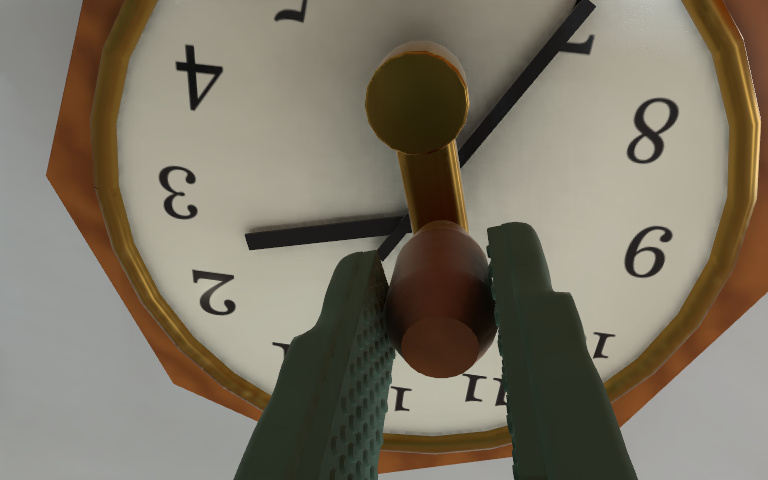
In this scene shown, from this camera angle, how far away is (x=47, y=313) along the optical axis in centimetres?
31.9

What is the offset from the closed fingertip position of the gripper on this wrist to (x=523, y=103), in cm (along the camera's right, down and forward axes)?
(2.5, -4.2, 1.0)

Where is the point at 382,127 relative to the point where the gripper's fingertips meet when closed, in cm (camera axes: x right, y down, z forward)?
(-1.6, -3.1, -1.0)

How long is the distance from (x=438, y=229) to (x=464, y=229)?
0.016m

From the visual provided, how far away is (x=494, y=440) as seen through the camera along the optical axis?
213 millimetres

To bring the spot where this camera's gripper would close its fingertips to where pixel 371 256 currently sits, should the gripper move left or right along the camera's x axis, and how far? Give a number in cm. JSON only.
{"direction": "left", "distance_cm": 1.9}

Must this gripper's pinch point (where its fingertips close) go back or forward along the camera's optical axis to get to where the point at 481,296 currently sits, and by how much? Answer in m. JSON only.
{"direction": "back", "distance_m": 0.034}

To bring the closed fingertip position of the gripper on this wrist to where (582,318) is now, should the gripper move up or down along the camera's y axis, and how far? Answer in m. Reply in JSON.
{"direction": "down", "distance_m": 0.025}

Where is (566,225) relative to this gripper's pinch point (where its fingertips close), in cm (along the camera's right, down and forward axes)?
(4.3, -0.7, 2.6)

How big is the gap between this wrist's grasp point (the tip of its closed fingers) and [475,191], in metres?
0.033

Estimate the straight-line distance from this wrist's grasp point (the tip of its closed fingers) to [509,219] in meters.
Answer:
0.038

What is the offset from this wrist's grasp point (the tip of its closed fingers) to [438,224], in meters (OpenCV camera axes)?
(-0.001, -0.007, -0.006)

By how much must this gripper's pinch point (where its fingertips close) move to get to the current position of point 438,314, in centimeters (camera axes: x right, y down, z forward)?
(-0.5, 1.2, -3.8)

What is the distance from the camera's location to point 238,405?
0.739 feet

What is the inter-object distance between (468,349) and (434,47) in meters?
0.075

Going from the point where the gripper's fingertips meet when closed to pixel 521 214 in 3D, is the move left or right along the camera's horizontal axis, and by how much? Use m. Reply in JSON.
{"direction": "right", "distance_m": 0.028}

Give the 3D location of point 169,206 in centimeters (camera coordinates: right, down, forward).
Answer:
(-7.4, -1.2, 18.4)

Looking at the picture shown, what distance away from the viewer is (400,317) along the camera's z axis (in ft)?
0.366

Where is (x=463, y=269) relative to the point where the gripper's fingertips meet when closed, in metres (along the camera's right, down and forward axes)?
(0.001, 0.004, -0.031)
